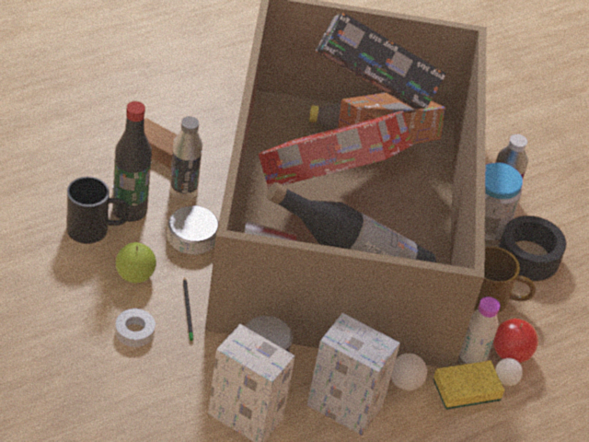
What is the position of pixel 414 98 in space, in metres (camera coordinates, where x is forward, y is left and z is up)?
(2.432, -0.200, 0.205)

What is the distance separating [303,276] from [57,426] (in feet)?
1.393

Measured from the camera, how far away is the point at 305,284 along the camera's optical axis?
2.203 metres

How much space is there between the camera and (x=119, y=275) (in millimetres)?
2361

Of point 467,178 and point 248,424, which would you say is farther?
point 467,178

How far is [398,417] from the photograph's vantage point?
2.231 metres

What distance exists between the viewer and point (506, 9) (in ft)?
9.786

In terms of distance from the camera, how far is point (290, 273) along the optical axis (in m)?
2.188

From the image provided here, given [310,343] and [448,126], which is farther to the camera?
[448,126]

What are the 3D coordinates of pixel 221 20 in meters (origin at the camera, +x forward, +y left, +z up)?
(2.846, 0.143, 0.390)

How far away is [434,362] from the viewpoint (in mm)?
2302

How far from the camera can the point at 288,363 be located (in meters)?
2.081

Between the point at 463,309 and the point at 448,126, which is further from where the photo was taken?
the point at 448,126

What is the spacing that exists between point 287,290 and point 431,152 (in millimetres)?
556

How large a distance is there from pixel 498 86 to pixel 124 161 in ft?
2.710

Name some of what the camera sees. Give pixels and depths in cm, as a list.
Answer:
- bottle (347, 226): 229.3 cm

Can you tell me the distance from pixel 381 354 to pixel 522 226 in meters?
0.501

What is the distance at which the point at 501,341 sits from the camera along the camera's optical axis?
2300 mm
